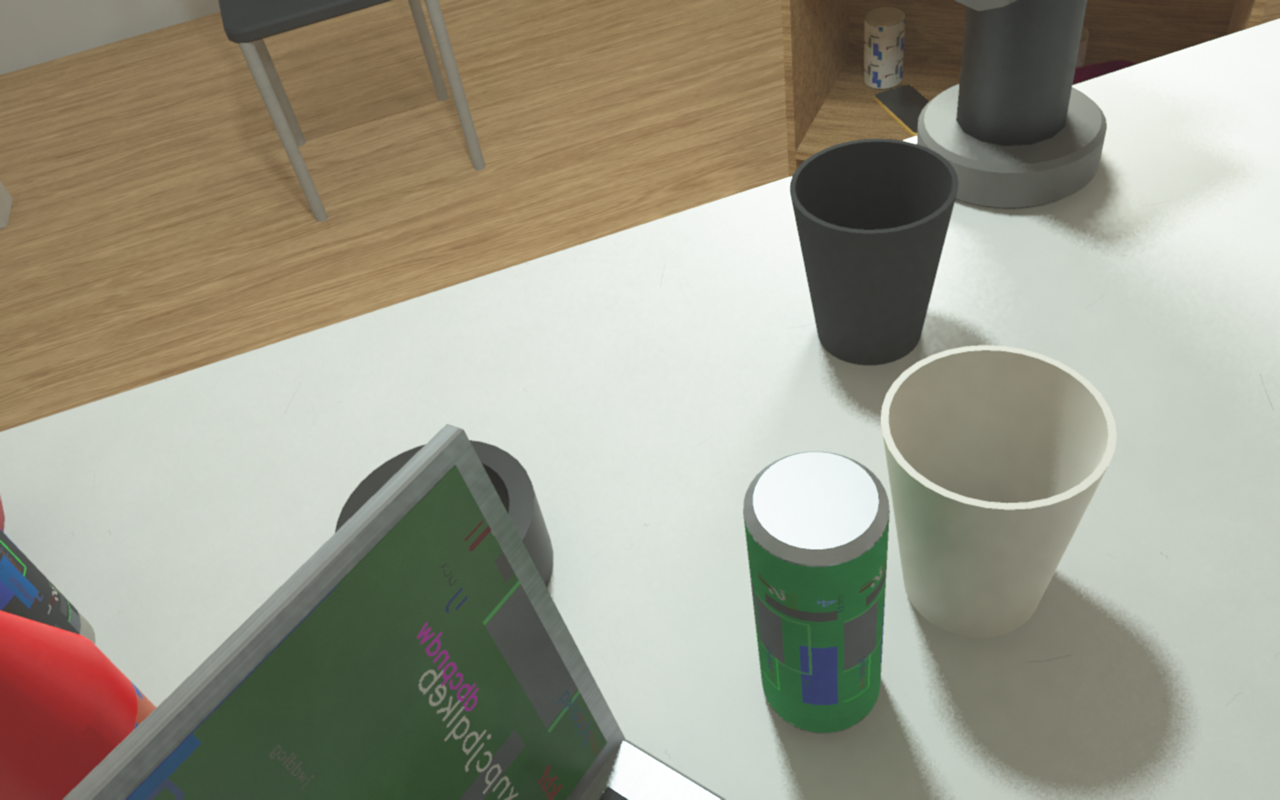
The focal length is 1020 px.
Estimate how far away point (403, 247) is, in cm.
221.6
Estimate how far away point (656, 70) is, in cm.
261.2
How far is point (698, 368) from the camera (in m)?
0.624
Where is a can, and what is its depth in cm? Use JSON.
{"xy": [818, 587], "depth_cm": 36.7}
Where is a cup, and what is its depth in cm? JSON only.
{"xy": [990, 454], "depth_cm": 47.9}
